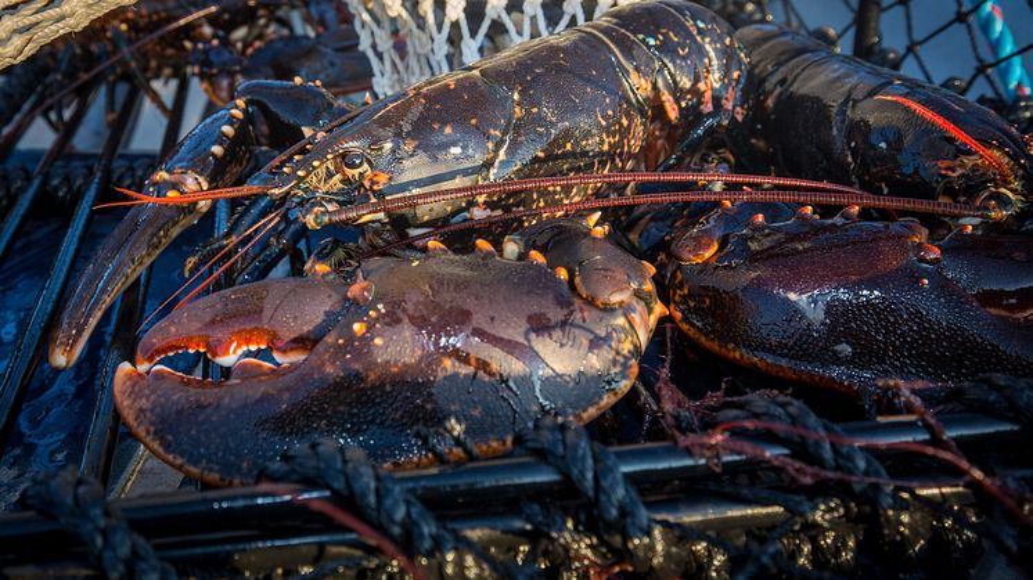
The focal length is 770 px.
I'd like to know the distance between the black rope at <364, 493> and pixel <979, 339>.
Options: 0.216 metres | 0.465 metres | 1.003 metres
0.216 metres
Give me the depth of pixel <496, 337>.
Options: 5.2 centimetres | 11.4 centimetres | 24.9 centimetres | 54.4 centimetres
24.9 centimetres
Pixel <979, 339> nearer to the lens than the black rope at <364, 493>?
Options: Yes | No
No
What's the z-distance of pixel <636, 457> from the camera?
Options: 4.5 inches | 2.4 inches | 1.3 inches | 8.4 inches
8.4 inches
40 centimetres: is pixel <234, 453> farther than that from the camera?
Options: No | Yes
No
